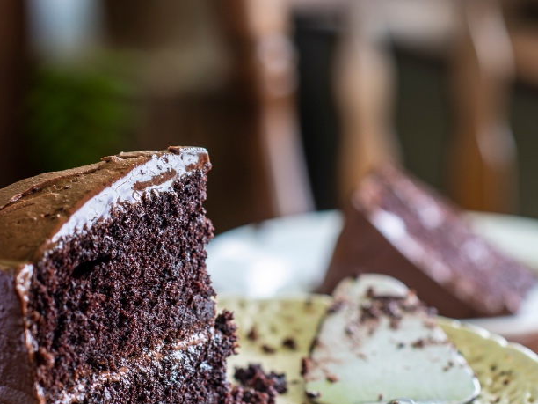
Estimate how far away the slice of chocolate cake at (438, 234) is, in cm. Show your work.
Opposite edges: (345, 220), (533, 286)
Physical size ≈ 11.7 cm
Size in pixels = √((533 − 345)² + (286 − 220)²) = 199 px
Focal length ≈ 2000 px
Depth = focal length × physical size / size in pixels = 2000 × 11.7 / 199 = 117.6 cm
